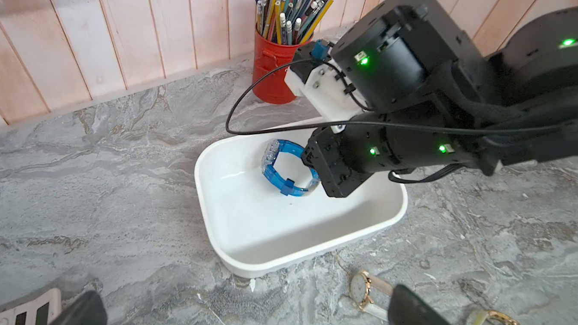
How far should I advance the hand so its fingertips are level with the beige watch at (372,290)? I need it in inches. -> Close to 6.3 in.
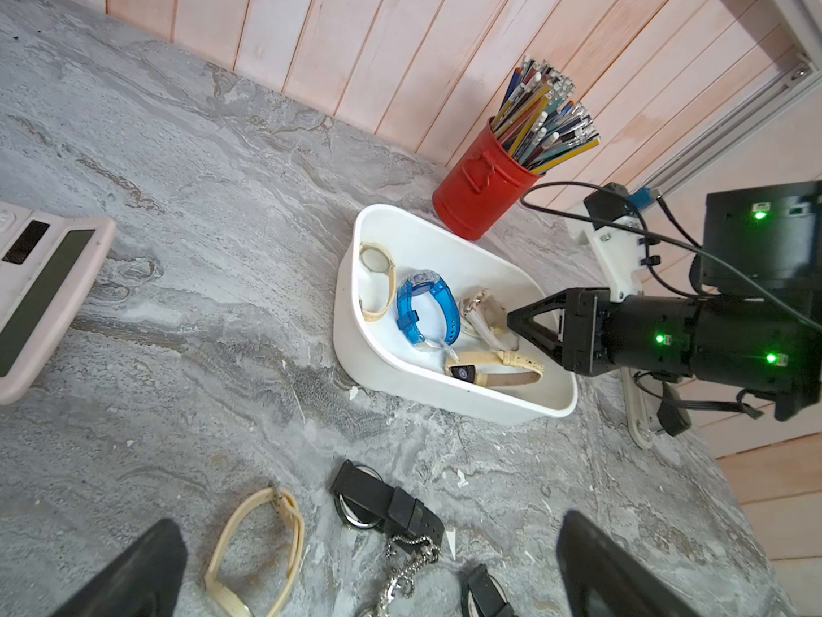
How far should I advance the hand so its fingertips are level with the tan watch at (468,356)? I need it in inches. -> Close to 9.6 in.
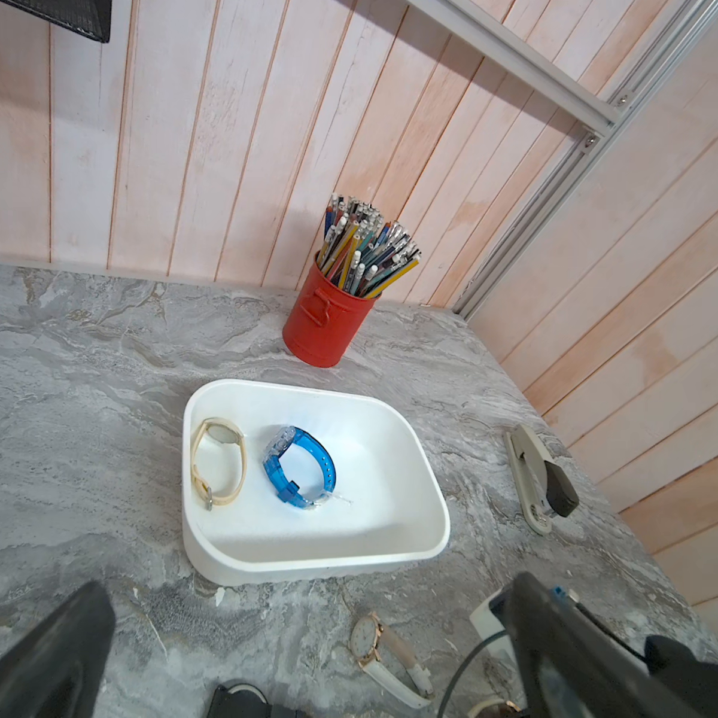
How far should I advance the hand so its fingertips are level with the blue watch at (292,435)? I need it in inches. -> Close to 10.4 in.
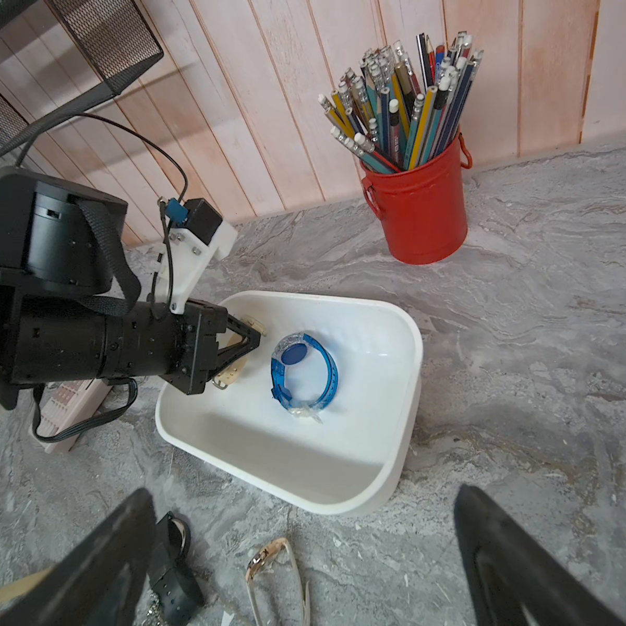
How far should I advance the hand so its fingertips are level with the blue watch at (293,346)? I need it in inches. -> Close to 9.8 in.
